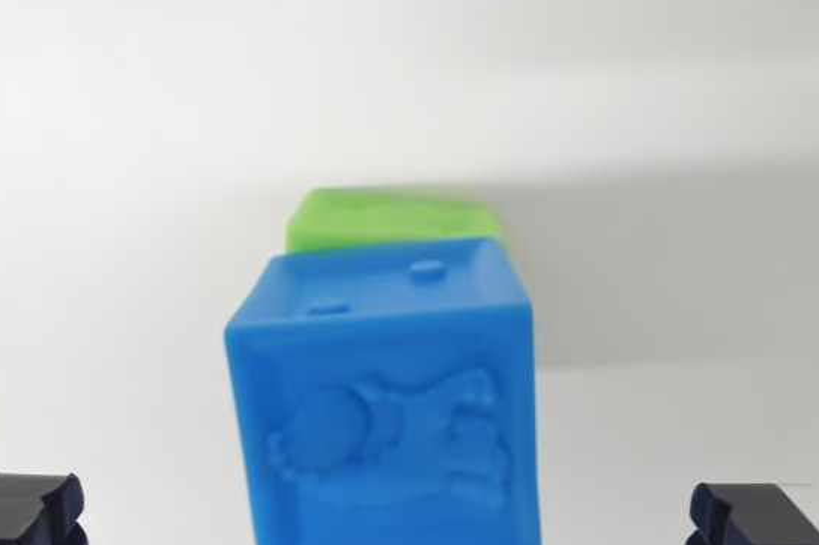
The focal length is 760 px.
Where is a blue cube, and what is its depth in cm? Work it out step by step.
Position in the image: (382, 361)
Endpoints: (240, 422), (533, 397)
Apparent size = √((533 − 240)² + (422 − 397)²) = 294 px
True size ≈ 5.3 cm
Depth = focal length × true size ÷ apparent size = 760 × 5.3 ÷ 294 = 13.7 cm
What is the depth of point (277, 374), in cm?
13.5
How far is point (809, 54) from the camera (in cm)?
21.6
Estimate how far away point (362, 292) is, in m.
0.152
